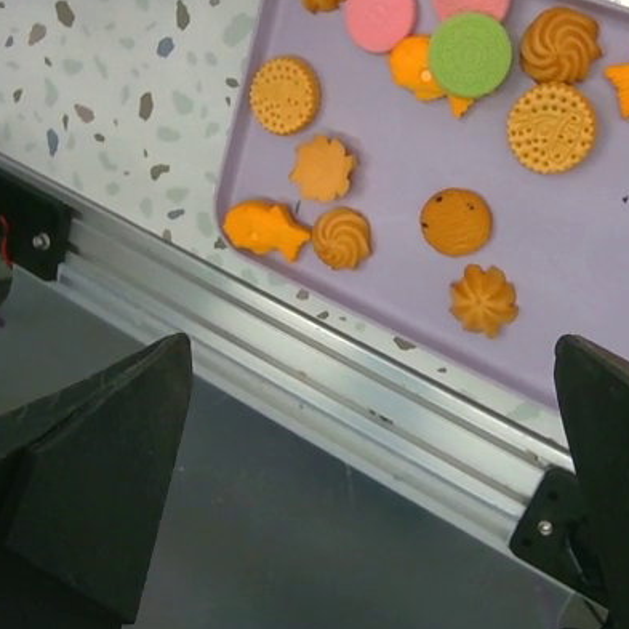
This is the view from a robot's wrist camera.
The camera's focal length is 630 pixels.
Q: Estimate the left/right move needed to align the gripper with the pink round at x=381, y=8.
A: Right by 0.003 m.
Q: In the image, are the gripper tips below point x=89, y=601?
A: No.
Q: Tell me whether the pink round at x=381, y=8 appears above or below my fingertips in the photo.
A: Above.
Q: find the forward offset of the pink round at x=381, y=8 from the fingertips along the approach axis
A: Around 0.269 m.
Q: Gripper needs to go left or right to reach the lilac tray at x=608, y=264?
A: Right.
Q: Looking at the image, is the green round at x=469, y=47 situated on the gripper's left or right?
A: Right.
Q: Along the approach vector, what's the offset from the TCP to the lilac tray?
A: Around 0.148 m.
